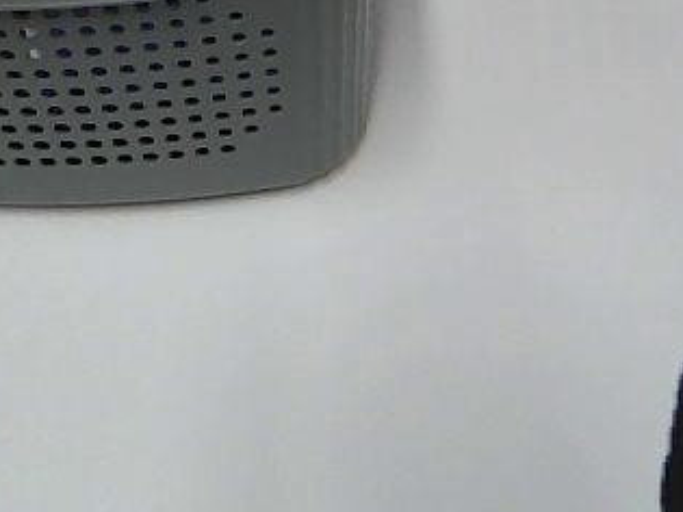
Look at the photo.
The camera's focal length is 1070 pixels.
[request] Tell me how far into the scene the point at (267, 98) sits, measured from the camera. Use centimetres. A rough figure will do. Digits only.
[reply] 40
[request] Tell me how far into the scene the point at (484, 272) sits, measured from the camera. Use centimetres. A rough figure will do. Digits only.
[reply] 43
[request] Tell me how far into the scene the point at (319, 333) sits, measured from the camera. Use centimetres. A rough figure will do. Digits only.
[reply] 41
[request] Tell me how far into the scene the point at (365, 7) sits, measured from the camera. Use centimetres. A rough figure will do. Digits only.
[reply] 40
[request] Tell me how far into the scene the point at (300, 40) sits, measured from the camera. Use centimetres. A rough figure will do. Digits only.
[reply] 38
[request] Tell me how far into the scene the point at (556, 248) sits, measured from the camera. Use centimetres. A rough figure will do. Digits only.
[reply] 43
